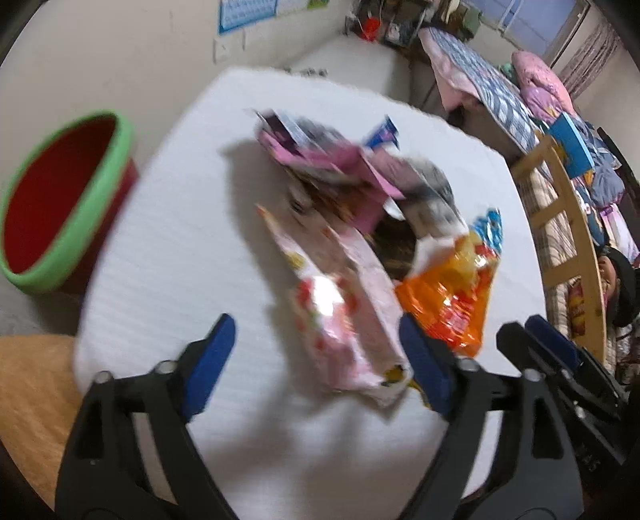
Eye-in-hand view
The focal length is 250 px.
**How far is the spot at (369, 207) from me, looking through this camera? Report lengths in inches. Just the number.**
6.6

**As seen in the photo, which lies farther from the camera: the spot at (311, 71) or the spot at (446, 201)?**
spot at (311, 71)

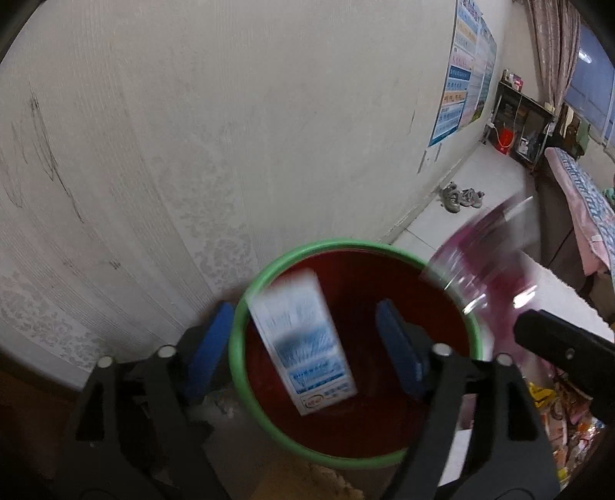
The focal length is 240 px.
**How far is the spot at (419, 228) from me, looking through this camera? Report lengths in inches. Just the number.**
37.4

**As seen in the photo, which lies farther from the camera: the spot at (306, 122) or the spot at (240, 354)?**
spot at (306, 122)

